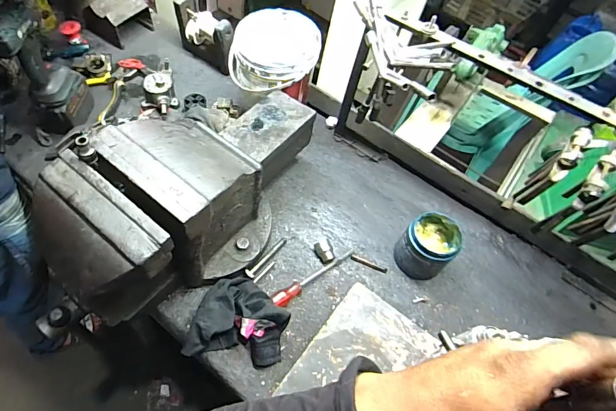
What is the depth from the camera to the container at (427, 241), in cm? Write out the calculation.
Opposite edges: (402, 272), (453, 220)
Actual size across the view ≈ 13.5 cm
Size in the image = sqrt((453 - 402)^2 + (272 - 220)^2) = 73 px
Focal length ≈ 390 px
Distance = focal length * actual size / size in the image = 390 * 13.5 / 73 = 72.1 cm
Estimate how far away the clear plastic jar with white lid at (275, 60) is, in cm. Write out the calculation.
Opposite edges: (228, 54), (320, 54)
Actual size across the view ≈ 19.1 cm
Size in the image = 320 - 228 = 92 px
Distance = focal length * actual size / size in the image = 390 * 19.1 / 92 = 81.0 cm
